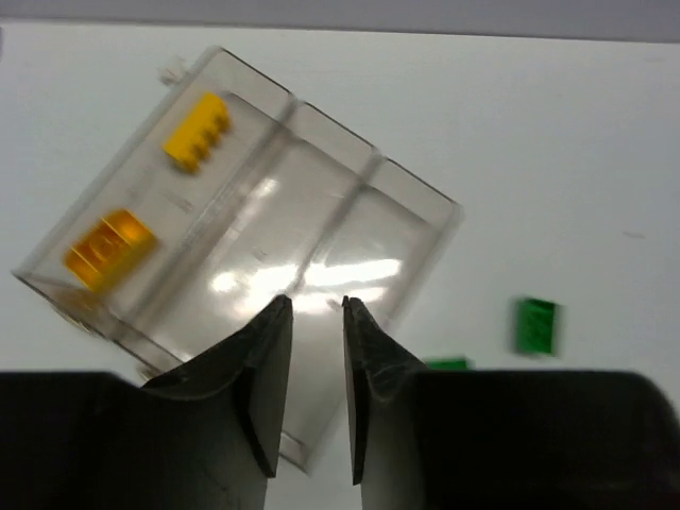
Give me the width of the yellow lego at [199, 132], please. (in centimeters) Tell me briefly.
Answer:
3.2 centimeters wide.
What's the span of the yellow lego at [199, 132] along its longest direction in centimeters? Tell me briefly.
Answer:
Maybe 6.4 centimeters.
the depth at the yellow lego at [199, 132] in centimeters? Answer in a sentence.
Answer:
The yellow lego at [199, 132] sits about 33.9 centimeters away.
